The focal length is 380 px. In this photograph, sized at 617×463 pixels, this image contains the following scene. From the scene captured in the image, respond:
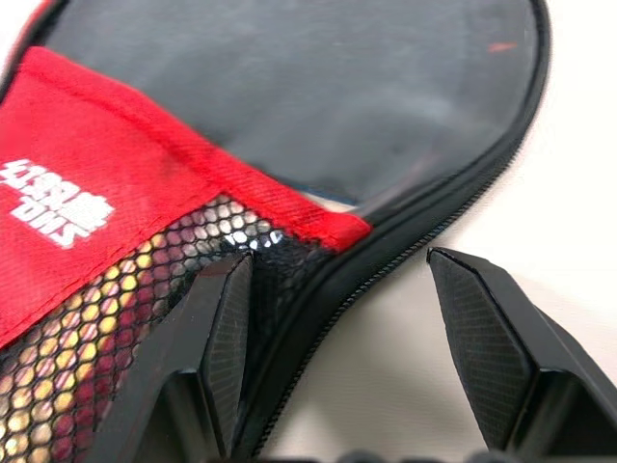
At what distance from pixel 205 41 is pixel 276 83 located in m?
0.032

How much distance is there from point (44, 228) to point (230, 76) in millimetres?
74

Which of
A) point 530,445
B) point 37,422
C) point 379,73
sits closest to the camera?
point 530,445

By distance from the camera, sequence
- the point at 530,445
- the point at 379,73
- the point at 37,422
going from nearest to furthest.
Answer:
the point at 530,445 < the point at 37,422 < the point at 379,73

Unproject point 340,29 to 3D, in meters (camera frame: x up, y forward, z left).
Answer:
(0.069, 0.129, -0.012)

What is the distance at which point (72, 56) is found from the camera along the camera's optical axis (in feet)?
0.455

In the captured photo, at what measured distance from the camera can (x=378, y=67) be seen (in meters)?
0.122

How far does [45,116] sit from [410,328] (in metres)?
0.134

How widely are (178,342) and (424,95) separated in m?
0.099

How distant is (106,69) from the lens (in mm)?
135

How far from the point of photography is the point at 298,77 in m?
0.126

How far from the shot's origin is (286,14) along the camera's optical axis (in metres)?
0.133

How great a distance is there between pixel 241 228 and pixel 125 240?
0.033 metres

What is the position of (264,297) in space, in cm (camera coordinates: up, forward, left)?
(-1.6, 9.5, 1.0)

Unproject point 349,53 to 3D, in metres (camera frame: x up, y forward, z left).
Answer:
(0.059, 0.125, -0.015)

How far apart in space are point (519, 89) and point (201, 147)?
9.9 centimetres

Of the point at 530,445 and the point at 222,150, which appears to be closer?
the point at 530,445

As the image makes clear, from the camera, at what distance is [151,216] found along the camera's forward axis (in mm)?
107

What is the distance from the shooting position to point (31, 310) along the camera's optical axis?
3.81 inches

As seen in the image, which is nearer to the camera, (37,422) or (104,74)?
(37,422)

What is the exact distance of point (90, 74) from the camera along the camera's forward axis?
128 millimetres

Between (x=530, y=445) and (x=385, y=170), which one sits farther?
(x=385, y=170)

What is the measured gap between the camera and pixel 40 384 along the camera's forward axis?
8.8cm
